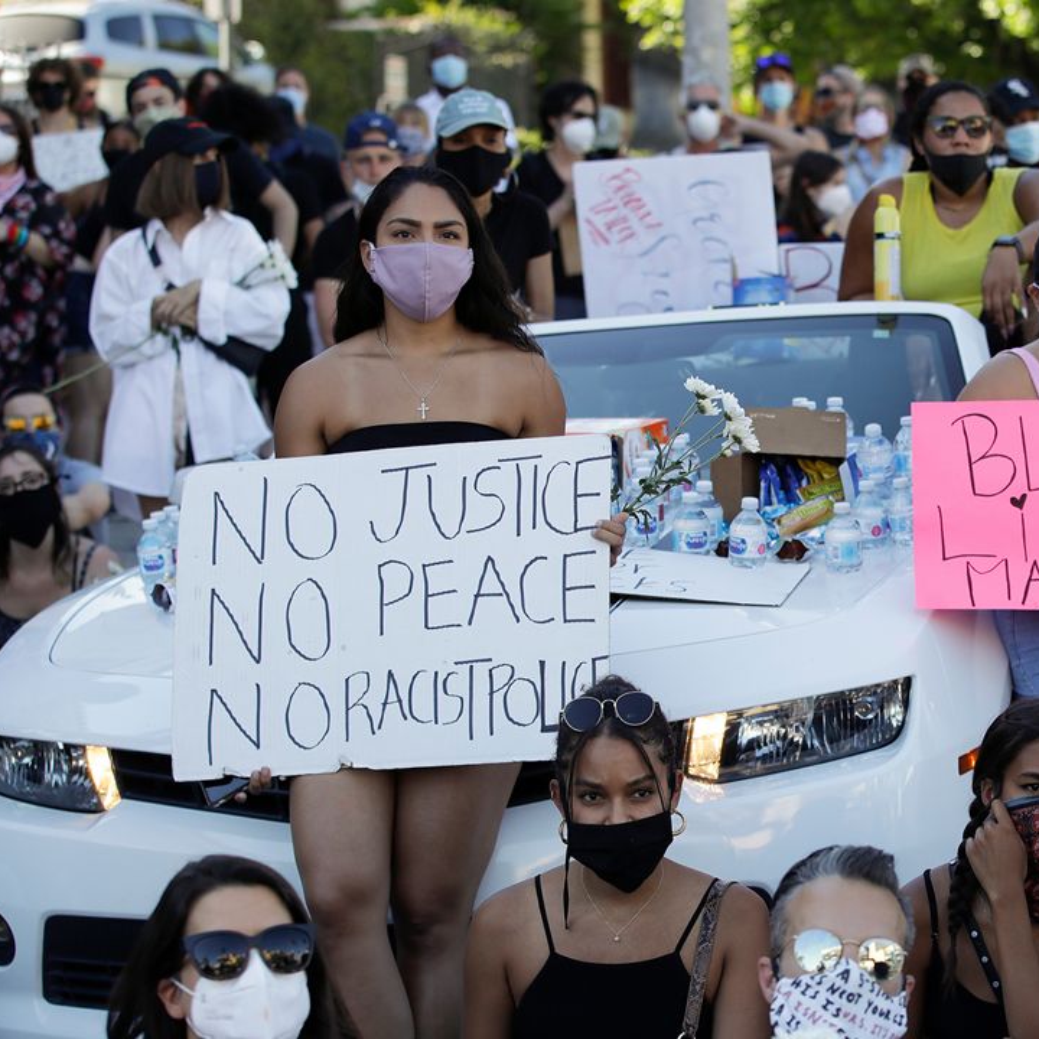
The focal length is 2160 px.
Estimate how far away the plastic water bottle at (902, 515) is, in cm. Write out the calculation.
Endpoints: (901, 475), (900, 546)
Physical size ≈ 17.7 cm
Size in the image = sqrt((901 - 900)^2 + (546 - 475)^2) = 71 px
Distance = focal length * physical size / size in the image = 2160 * 17.7 / 71 = 538.5 cm
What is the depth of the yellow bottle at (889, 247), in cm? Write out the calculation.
Endpoints: (886, 194), (888, 300)
Physical size ≈ 34.2 cm
Size in the image = sqrt((888 - 886)^2 + (300 - 194)^2) = 106 px
Distance = focal length * physical size / size in the image = 2160 * 34.2 / 106 = 696.9 cm
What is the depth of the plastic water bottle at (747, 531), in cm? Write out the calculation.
Endpoints: (743, 497), (751, 567)
Physical size ≈ 16.5 cm
Size in the image = sqrt((751 - 743)^2 + (567 - 497)^2) = 70 px
Distance = focal length * physical size / size in the image = 2160 * 16.5 / 70 = 509.1 cm
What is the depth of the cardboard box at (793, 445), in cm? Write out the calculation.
Endpoints: (711, 463), (842, 462)
Physical size ≈ 33.3 cm
Size in the image = sqrt((842 - 711)^2 + (463 - 462)^2) = 131 px
Distance = focal length * physical size / size in the image = 2160 * 33.3 / 131 = 549.1 cm
